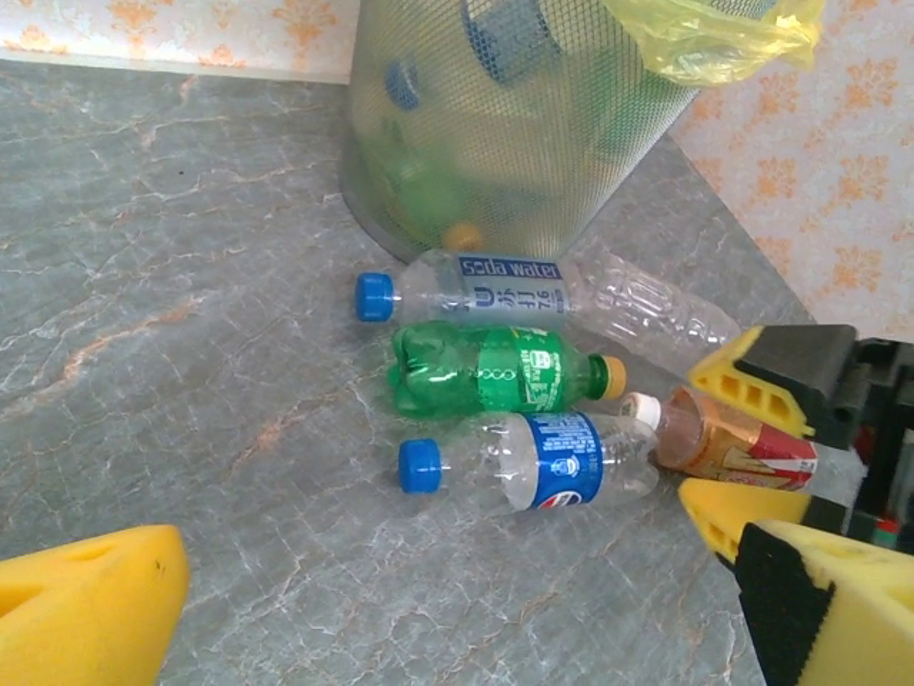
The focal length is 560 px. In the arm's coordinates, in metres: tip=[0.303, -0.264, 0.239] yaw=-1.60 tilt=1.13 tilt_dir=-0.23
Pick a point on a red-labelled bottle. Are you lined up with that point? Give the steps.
Red-labelled bottle: at (743, 450)
Going straight down, the gripper lands at: (287, 683)
Offset right in the picture ≈ 0.265 m
Offset up in the picture ≈ 0.135 m
Picture right, in the arm's axes = (cos(yaw), sin(yaw)) = (cos(-1.60), sin(-1.60)) = (-0.029, -1.000)
Picture up, in the arm's axes = (-sin(yaw), cos(yaw)) = (1.000, -0.029)
Move = offset right × picture right + offset up × picture up = 0.265 × (-0.029, -1.000) + 0.135 × (1.000, -0.029) = (0.127, -0.269) m
New position = tip + move = (0.303, -0.264) + (0.127, -0.269) = (0.430, -0.533) m
Distance to move = √(0.127² + (-0.269)²) = 0.297 m
Lined up (within 0.02 m)? 0.297 ≥ 0.02, so no
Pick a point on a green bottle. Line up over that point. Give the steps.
Green bottle: at (486, 370)
Going straight down, the gripper lands at: (287, 683)
Offset right in the picture ≈ 0.082 m
Offset up in the picture ≈ 0.158 m
Picture right, in the arm's axes = (cos(yaw), sin(yaw)) = (cos(-1.60), sin(-1.60)) = (-0.029, -1.000)
Picture up, in the arm's axes = (-sin(yaw), cos(yaw)) = (1.000, -0.029)
Move = offset right × picture right + offset up × picture up = 0.082 × (-0.029, -1.000) + 0.158 × (1.000, -0.029) = (0.156, -0.087) m
New position = tip + move = (0.303, -0.264) + (0.156, -0.087) = (0.459, -0.351) m
Distance to move = √(0.156² + (-0.087)²) = 0.179 m
Lined up already (within 0.02 m)? 0.179 ≥ 0.02, so no
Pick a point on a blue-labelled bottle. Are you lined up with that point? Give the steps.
Blue-labelled bottle: at (551, 460)
Going straight down, the gripper lands at: (287, 683)
Offset right in the picture ≈ 0.120 m
Offset up in the picture ≈ 0.106 m
Picture right, in the arm's axes = (cos(yaw), sin(yaw)) = (cos(-1.60), sin(-1.60)) = (-0.029, -1.000)
Picture up, in the arm's axes = (-sin(yaw), cos(yaw)) = (1.000, -0.029)
Move = offset right × picture right + offset up × picture up = 0.120 × (-0.029, -1.000) + 0.106 × (1.000, -0.029) = (0.103, -0.123) m
New position = tip + move = (0.303, -0.264) + (0.103, -0.123) = (0.406, -0.387) m
Distance to move = √(0.103² + (-0.123)²) = 0.160 m
Lined up (within 0.02 m)? 0.160 ≥ 0.02, so no
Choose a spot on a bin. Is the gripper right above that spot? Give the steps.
Bin: at (499, 127)
Going straight down, the gripper lands at: (287, 683)
Offset right in the picture ≈ 0.057 m
Offset up in the picture ≈ 0.266 m
Picture right, in the arm's axes = (cos(yaw), sin(yaw)) = (cos(-1.60), sin(-1.60)) = (-0.029, -1.000)
Picture up, in the arm's axes = (-sin(yaw), cos(yaw)) = (1.000, -0.029)
Move = offset right × picture right + offset up × picture up = 0.057 × (-0.029, -1.000) + 0.266 × (1.000, -0.029) = (0.264, -0.065) m
New position = tip + move = (0.303, -0.264) + (0.264, -0.065) = (0.567, -0.329) m
Distance to move = √(0.264² + (-0.065)²) = 0.272 m
Lined up (within 0.02 m)? 0.272 ≥ 0.02, so no
